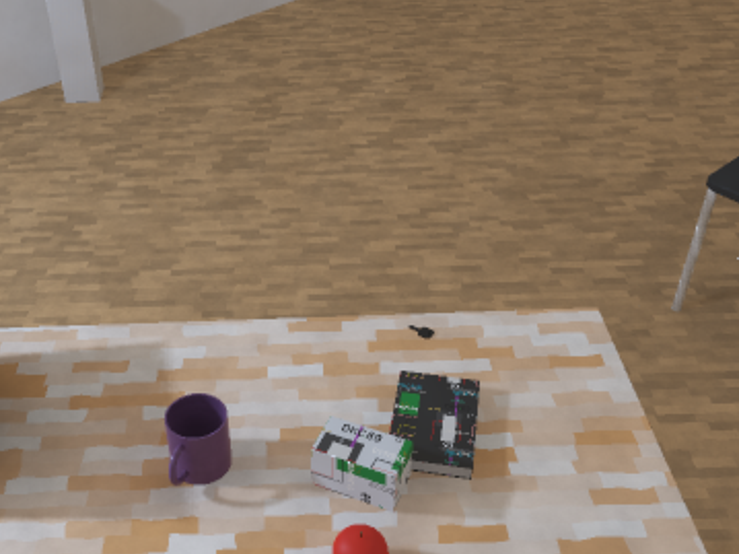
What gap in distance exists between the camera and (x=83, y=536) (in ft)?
3.907

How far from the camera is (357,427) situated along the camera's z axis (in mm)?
1269

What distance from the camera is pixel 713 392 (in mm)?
2639

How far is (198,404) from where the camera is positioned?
128.9 cm

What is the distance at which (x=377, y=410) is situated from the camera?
1.395 m

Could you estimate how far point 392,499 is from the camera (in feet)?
4.038

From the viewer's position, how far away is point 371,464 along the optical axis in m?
1.218

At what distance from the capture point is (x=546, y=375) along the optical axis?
1.469m

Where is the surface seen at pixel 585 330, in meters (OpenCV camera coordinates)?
(0.353, 0.089, 1.558)

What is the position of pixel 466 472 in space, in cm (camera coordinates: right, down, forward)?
(13.3, 27.2, 129.3)
